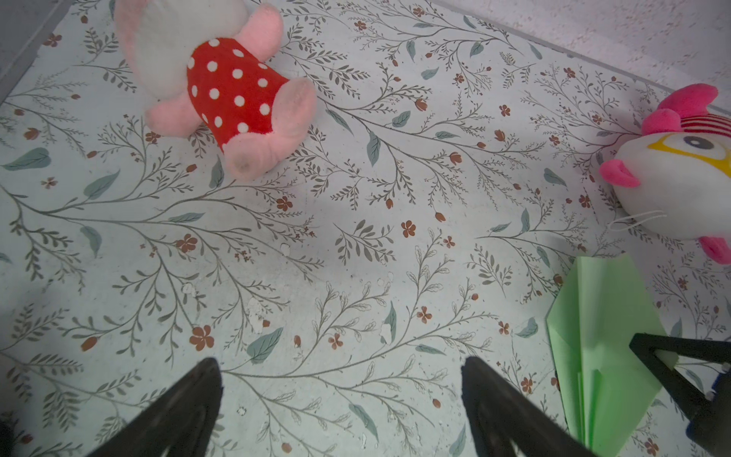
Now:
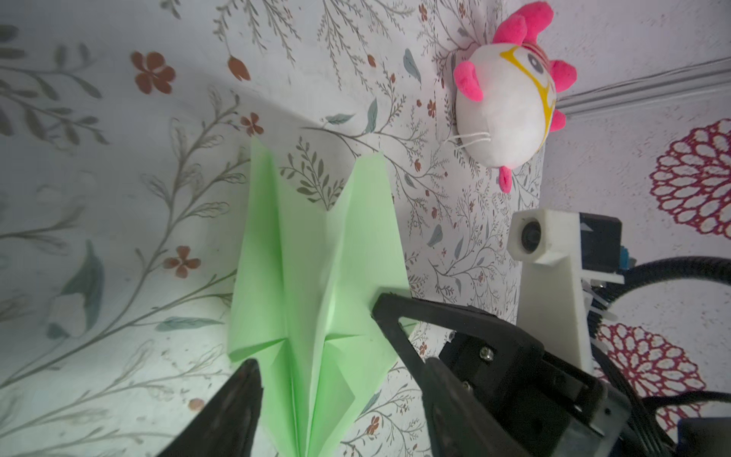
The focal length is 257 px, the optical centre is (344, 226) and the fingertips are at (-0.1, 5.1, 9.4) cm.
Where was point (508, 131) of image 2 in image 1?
[685, 205]
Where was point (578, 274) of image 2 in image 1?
out of view
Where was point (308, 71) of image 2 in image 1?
[475, 206]
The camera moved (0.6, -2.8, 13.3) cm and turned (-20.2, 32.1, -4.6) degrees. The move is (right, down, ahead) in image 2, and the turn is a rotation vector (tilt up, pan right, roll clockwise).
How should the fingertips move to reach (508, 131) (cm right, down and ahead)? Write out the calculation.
Match in image 1: (685, 205)
Lens distortion: small
Without the rotation = (685, 205) rotated by (20.2, -32.1, 4.6) degrees = (454, 147)
Disparity in x = 454 - 508 = -54 px
Pixels from centre = 454 - 344 = 110 px
Depth = (focal length × move right - pixels from centre × move ahead) / disparity = (257 × 0.6 - 110 × 13.3) / (-54) = (154.2 - 1463) / (-54) = -1308.8 / (-54) = 24.2 cm
Right of the camera ≈ 15.6 cm
Down from the camera ≈ -8.5 cm
Offset = (right, down, depth) - fingertips = (15.6, -8.5, 24.2) - (-0.1, 5.1, 9.4) = (15.7, -13.6, 14.8) cm
Between the fingers? no
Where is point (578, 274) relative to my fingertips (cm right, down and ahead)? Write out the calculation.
Match in image 1: out of view, so can't triangulate
Depth by eye ≈ 14.0 cm
Right of the camera ≈ 12.9 cm
Down from the camera ≈ 2.5 cm
Offset = (right, down, depth) - fingertips = (12.9, 2.5, 14.0) - (-0.1, 5.1, 9.4) = (13.0, -2.6, 4.6) cm
Between the fingers? no
